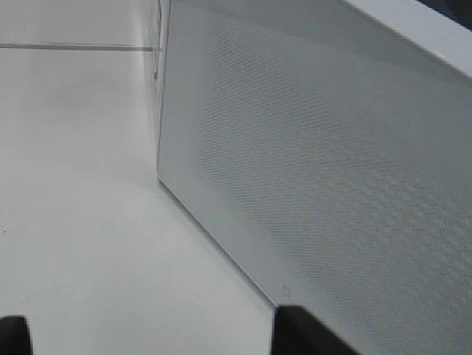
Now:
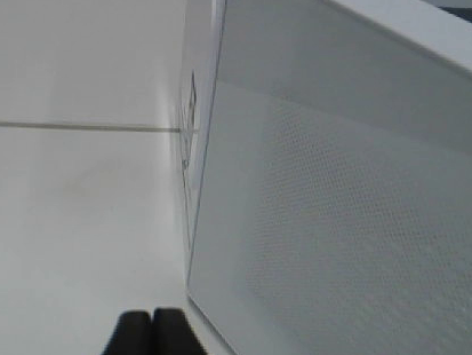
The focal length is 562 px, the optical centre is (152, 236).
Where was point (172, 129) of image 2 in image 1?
[145, 48]
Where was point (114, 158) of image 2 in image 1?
[96, 74]
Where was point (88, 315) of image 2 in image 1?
[80, 196]
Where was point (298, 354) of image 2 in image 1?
[236, 208]
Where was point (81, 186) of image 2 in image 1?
[69, 97]
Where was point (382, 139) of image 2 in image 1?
[277, 39]
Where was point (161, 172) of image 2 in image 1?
[136, 84]
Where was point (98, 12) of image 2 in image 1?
out of view
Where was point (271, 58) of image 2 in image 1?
out of view
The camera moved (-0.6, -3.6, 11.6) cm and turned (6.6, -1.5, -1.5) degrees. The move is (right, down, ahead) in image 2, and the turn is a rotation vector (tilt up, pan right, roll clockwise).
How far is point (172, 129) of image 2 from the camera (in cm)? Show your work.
Match in image 1: (145, 48)
Lens distortion: small
With the camera's turn undone = (145, 48) rotated by (-6.6, 1.5, 1.5) degrees = (164, 118)
Shift in y = 118 - 129 = -11 px
Pixels from centre = 118 - 236 = -118 px
Depth = (focal length * move down - pixels from centre * move ahead) / shift = (562 * (-3.6) - (-118) * 11.6) / (-11) = (-2023.2 - (-1368.8)) / (-11) = -654.4 / (-11) = 59.5 cm
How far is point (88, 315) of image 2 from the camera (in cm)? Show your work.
Match in image 1: (80, 196)
Lens distortion: small
With the camera's turn undone = (80, 196) rotated by (-6.6, 1.5, 1.5) degrees = (95, 259)
Shift in y = 259 - 315 = -56 px
Pixels from centre = 259 - 236 = 23 px
Depth = (focal length * move down - pixels from centre * move ahead) / shift = (562 * (-3.6) - 23 * 11.6) / (-56) = (-2023.2 - 266.8) / (-56) = -2290 / (-56) = 40.9 cm
